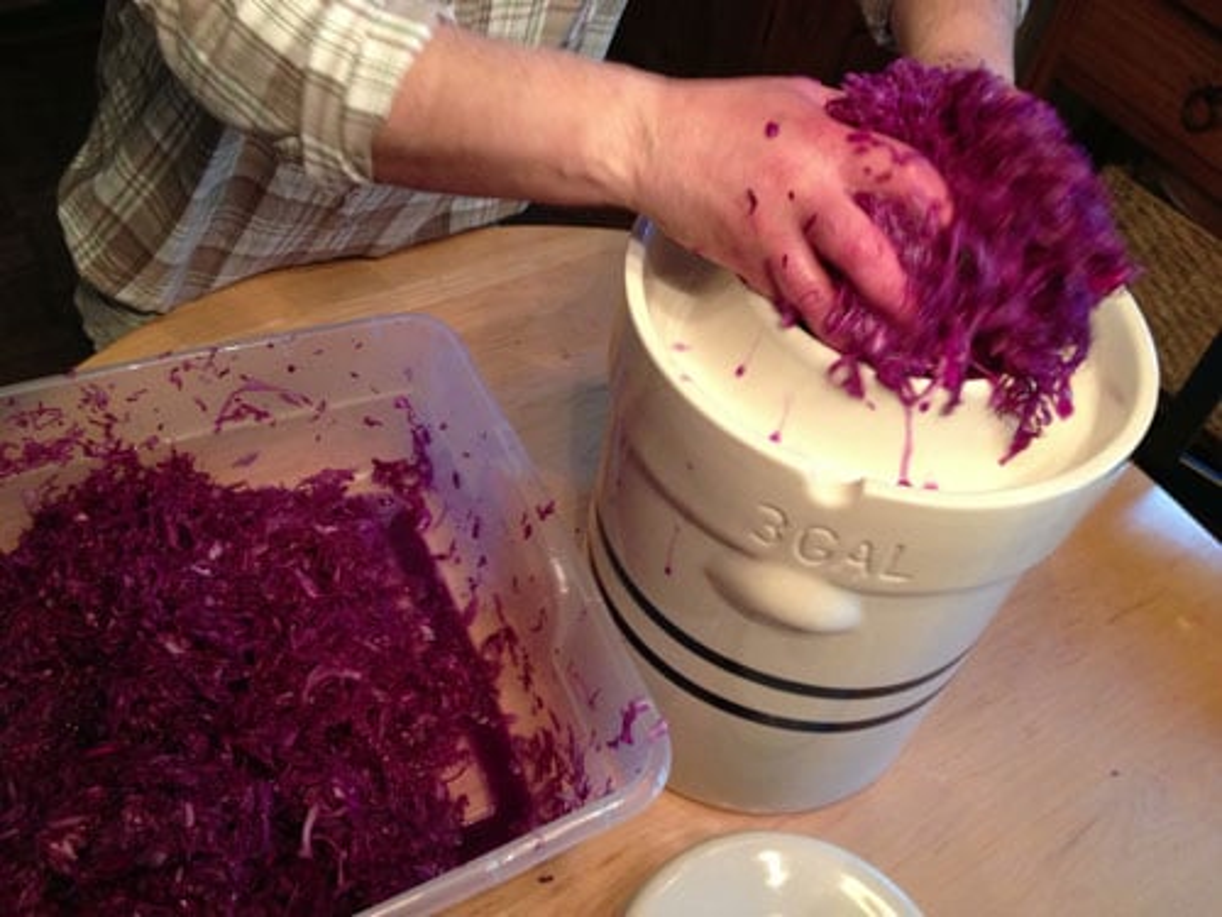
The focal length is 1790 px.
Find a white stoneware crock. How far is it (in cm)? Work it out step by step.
Position in the image: (819, 531)
Edge pixels: (624, 634), (1152, 346)
Apparent size = √((1152 − 624)² + (634 − 346)²) = 601 px
True size ≈ 30.7 cm
Distance = focal length × true size ÷ apparent size = 1790 × 30.7 ÷ 601 = 91.4 cm
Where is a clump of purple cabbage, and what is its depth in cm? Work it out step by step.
Position in the image: (986, 250)
Edge pixels: (956, 69), (1010, 456)
Apparent size = √((1010 − 956)² + (456 − 69)²) = 391 px
True size ≈ 19.4 cm
Distance = focal length × true size ÷ apparent size = 1790 × 19.4 ÷ 391 = 88.8 cm
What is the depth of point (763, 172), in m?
0.873
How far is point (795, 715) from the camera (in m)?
0.979
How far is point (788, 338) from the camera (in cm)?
89.3
